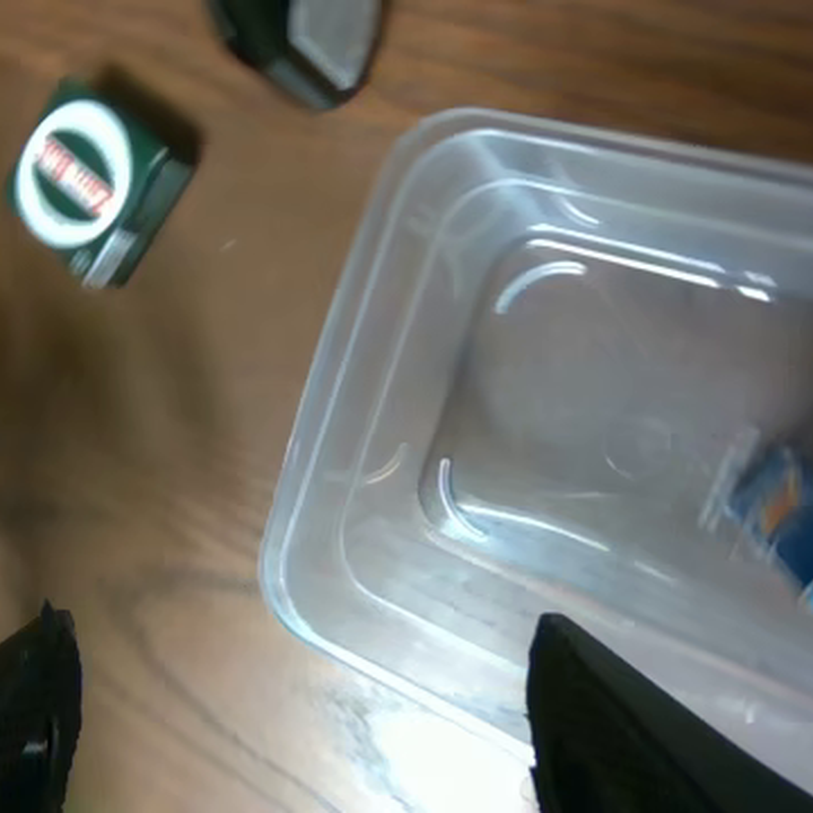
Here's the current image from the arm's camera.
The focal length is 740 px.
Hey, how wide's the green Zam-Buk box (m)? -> 0.06
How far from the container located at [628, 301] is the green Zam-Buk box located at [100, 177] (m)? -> 0.20
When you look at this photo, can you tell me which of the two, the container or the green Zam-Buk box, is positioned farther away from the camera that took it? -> green Zam-Buk box
